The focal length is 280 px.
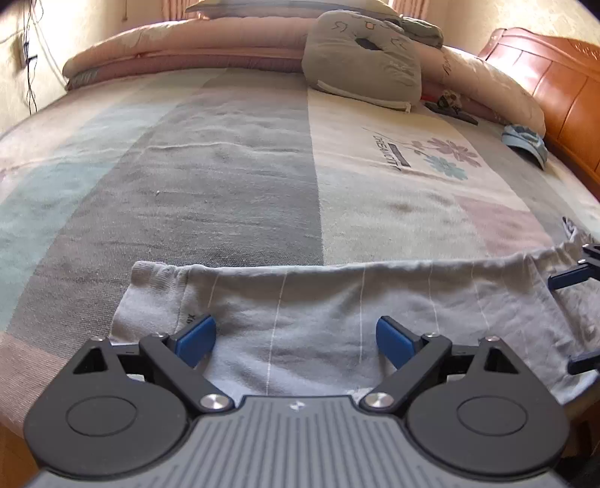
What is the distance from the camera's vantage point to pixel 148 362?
0.256 feet

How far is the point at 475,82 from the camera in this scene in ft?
2.170

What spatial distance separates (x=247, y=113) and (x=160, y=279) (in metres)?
0.332

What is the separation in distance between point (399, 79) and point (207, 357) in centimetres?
65.4

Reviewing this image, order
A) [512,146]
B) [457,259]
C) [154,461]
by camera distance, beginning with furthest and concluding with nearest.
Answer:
[512,146] → [457,259] → [154,461]

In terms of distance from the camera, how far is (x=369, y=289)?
177 millimetres

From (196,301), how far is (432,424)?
13.8 centimetres

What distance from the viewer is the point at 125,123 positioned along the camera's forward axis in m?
0.358

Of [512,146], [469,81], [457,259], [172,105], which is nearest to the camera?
[457,259]

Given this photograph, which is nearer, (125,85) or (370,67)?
(370,67)

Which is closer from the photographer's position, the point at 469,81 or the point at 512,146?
the point at 512,146

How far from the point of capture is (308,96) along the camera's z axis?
503mm

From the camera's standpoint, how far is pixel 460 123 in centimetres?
59.5

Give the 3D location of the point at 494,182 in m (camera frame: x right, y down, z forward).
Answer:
(0.320, -0.115, 0.360)

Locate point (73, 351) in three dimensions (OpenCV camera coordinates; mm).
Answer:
(-139, 61, 124)

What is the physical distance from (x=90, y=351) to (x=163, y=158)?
0.264 m

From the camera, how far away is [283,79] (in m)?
0.607

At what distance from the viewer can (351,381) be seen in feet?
0.444

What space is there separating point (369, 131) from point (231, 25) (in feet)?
2.022

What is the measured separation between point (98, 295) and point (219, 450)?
163 millimetres

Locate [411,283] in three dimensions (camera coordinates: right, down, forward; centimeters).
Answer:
(7.9, 2.1, 18.4)

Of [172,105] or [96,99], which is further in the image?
[96,99]

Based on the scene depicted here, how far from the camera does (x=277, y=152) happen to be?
0.303 meters
